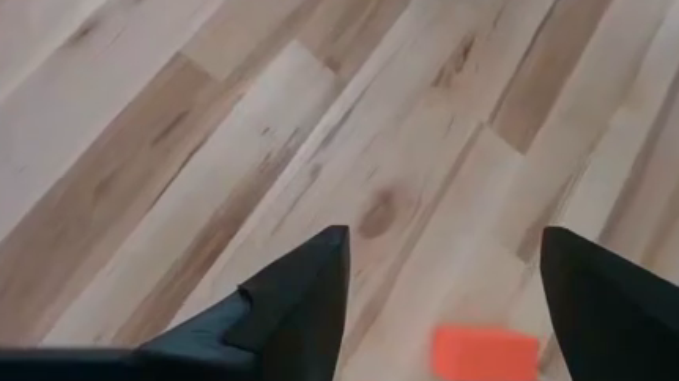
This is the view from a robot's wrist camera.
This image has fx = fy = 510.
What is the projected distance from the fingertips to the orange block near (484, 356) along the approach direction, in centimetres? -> Approximately 15.6 cm.
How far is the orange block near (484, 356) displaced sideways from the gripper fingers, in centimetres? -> My estimate is 3.6 cm to the right.
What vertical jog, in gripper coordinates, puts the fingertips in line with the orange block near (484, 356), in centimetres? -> It's 16.2 cm down.
